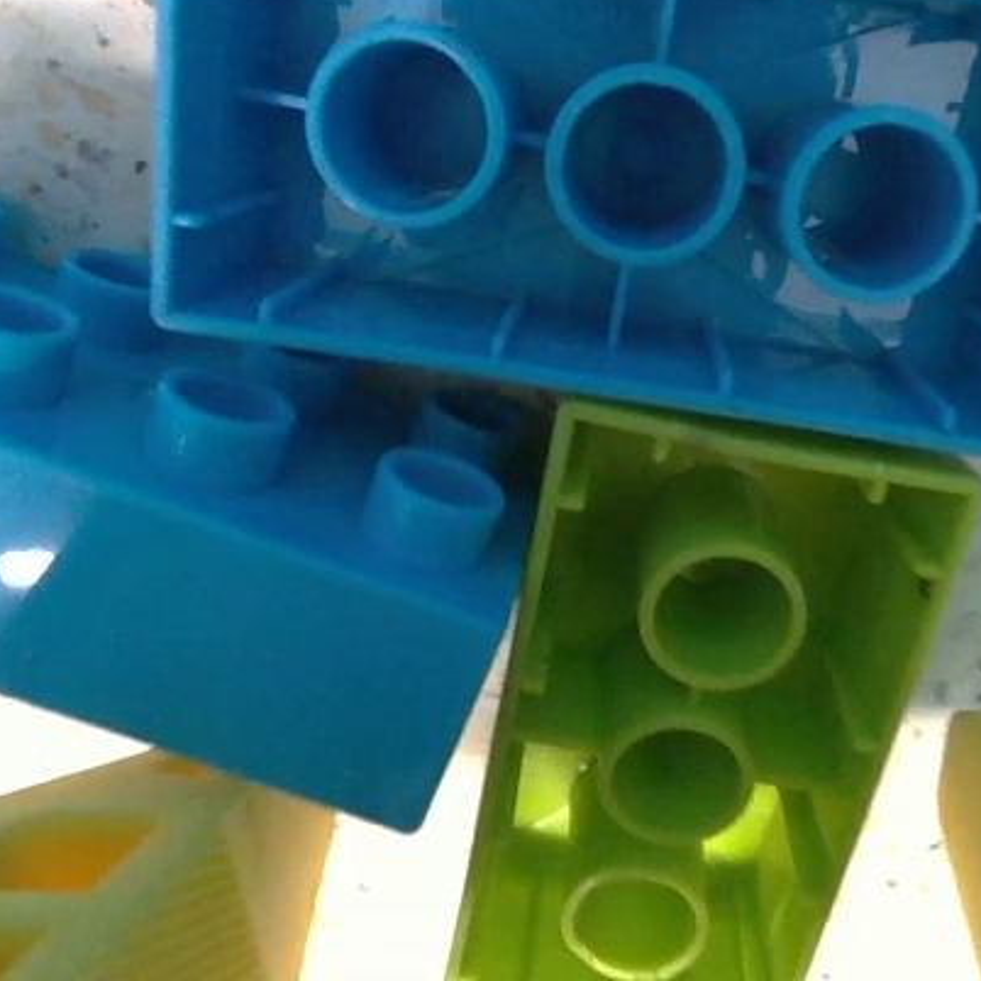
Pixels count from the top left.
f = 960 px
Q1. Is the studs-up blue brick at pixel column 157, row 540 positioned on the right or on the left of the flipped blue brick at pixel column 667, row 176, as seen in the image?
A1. left

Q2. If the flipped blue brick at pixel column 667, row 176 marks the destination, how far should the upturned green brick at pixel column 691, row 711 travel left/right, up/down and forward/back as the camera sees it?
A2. left by 0.2 cm, up by 4.5 cm, forward by 0.2 cm

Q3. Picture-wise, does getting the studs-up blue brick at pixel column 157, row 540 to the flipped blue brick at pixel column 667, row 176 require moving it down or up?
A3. up

